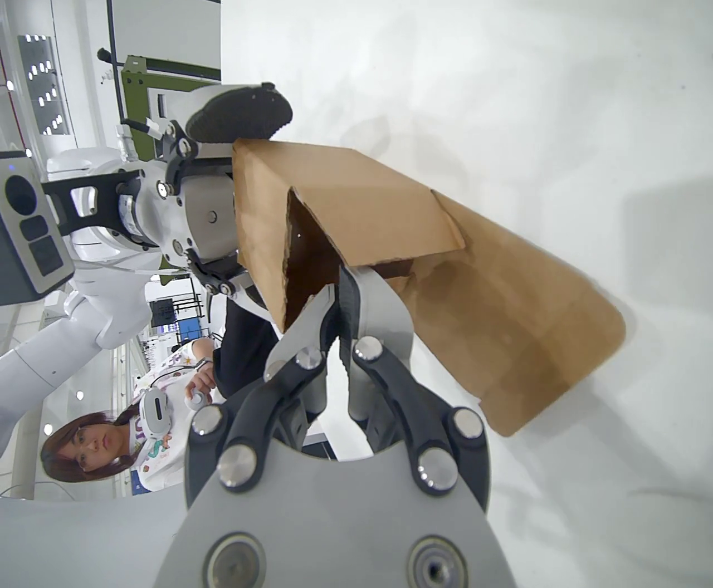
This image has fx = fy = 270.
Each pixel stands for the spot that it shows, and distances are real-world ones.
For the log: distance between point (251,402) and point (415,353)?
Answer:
12.8 cm.
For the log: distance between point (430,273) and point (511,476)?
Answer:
11.4 cm.
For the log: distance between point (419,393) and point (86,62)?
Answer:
693.3 cm.
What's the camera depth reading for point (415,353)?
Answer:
17.5 cm.
